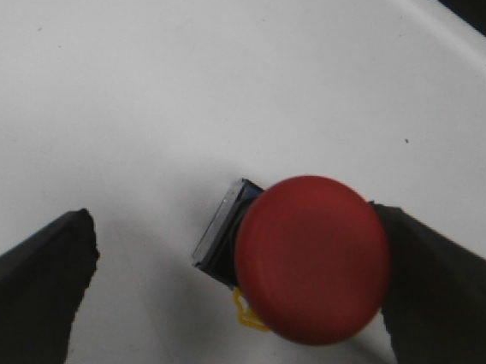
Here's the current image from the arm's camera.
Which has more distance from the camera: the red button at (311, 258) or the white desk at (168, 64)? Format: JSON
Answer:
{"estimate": "white desk"}
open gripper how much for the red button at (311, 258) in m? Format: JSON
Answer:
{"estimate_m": 0.04}
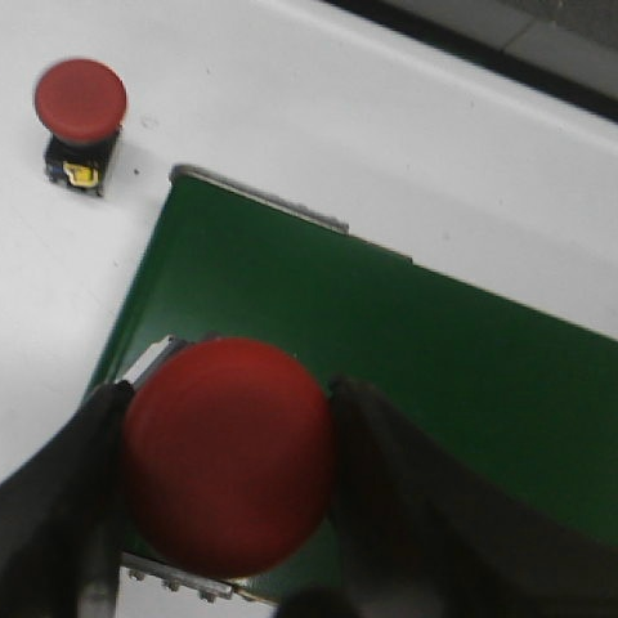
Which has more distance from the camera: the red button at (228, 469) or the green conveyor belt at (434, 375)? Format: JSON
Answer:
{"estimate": "green conveyor belt"}
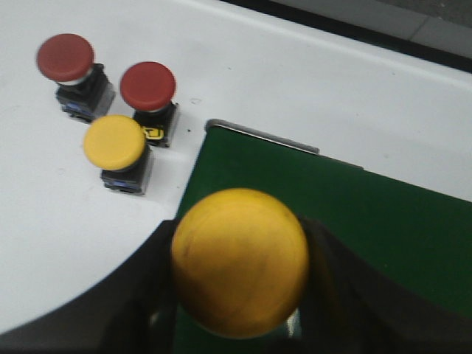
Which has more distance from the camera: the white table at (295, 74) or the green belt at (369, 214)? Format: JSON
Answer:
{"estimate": "white table"}
